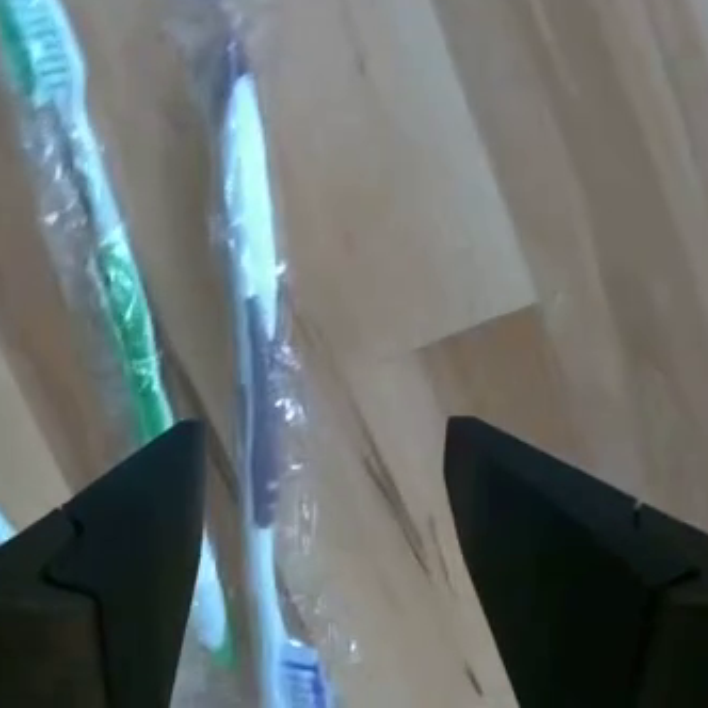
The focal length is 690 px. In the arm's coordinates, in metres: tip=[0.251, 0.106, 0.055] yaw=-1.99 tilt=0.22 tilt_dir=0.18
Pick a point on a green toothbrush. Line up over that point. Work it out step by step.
Green toothbrush: at (88, 197)
Where the gripper would land: (346, 351)
Gap right in the picture ≈ -0.062 m
Gap up in the picture ≈ 0.038 m
Picture right, in the arm's axes = (cos(yaw), sin(yaw)) = (cos(-1.99), sin(-1.99)) = (-0.407, -0.913)
Picture up, in the arm's axes = (-sin(yaw), cos(yaw)) = (0.913, -0.407)
Move = gap right * picture right + gap up * picture up = -0.062 * (-0.407, -0.913) + 0.038 * (0.913, -0.407) = (0.060, 0.041) m
New position = tip + move = (0.251, 0.106) + (0.060, 0.041) = (0.311, 0.147) m
Length of the move = sqrt(0.060^2 + 0.041^2) = 0.073 m
Lined up before moving (within 0.02 m)? 0.073 >= 0.02, so no
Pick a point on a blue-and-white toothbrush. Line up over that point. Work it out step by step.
Blue-and-white toothbrush: at (250, 216)
Where the gripper would land: (346, 351)
Gap right in the picture ≈ -0.023 m
Gap up in the picture ≈ 0.034 m
Picture right, in the arm's axes = (cos(yaw), sin(yaw)) = (cos(-1.99), sin(-1.99)) = (-0.407, -0.913)
Picture up, in the arm's axes = (-sin(yaw), cos(yaw)) = (0.913, -0.407)
Move = gap right * picture right + gap up * picture up = -0.023 * (-0.407, -0.913) + 0.034 * (0.913, -0.407) = (0.040, 0.007) m
New position = tip + move = (0.251, 0.106) + (0.040, 0.007) = (0.291, 0.113) m
Length of the move = sqrt(0.040^2 + 0.007^2) = 0.041 m
Lined up before moving (within 0.02 m)? 0.041 >= 0.02, so no
